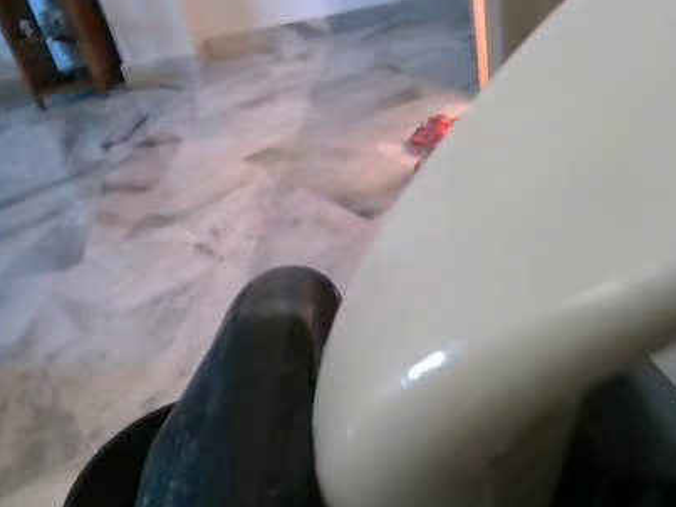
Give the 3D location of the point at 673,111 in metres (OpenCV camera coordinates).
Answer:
(0.031, -0.013, 0.065)

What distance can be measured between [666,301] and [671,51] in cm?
2.6

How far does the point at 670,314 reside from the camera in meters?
0.06

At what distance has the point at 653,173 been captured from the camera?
2.49 inches

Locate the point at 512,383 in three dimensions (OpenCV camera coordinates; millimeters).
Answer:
(17, 12, 65)

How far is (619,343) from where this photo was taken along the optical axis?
0.06 m

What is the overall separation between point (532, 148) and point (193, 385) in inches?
1.73

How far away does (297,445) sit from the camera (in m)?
0.07

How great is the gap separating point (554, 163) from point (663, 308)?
0.02m

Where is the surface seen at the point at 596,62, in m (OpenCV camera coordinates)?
(0.027, -0.020, 0.074)

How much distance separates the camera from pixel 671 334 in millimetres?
61

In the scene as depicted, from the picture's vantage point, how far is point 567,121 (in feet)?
0.24

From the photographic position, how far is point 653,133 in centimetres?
6.6

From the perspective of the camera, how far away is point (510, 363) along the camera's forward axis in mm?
65

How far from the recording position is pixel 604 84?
7.2cm
